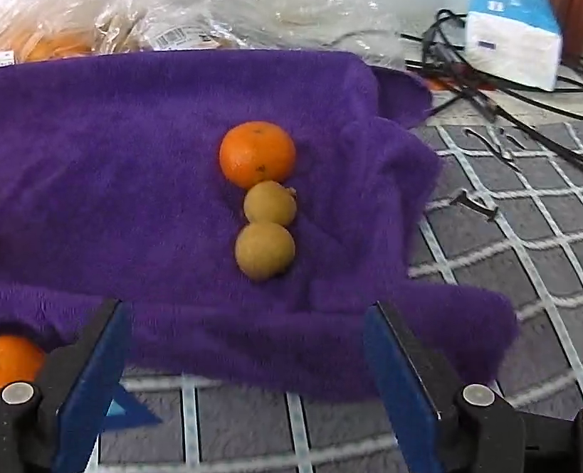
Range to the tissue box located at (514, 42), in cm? 31.4 centimeters
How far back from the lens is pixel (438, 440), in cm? 7.1 centimeters
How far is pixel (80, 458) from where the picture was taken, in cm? 6.9 centimeters
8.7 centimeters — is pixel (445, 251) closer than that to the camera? nope
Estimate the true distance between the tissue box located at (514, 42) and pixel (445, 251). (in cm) 22.6 centimeters
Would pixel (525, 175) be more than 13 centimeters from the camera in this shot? yep
